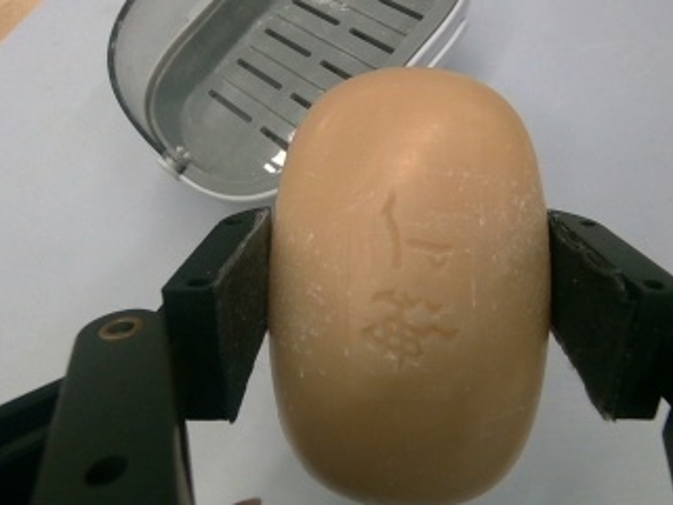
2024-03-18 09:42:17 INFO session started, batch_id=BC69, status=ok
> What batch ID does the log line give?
The batch ID is BC69.
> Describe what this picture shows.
A black gripper holds an orange-tan bar of soap above a pale surface, with a grey slotted soap dish behind it.
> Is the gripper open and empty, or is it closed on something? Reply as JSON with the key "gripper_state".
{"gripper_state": "closed on something"}
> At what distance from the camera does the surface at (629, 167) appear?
0.182 metres
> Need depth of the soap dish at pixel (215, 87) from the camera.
0.178 metres
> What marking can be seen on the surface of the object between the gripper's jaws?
It has engraved characters pressed into its smooth surface.
